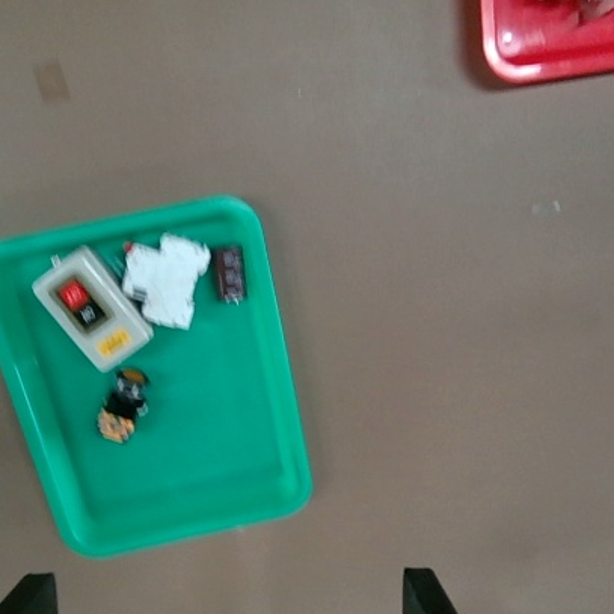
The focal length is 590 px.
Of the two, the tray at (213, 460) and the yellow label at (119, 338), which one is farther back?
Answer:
tray
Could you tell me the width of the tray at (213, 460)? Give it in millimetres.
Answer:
265
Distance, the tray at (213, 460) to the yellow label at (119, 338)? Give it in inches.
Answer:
6.9
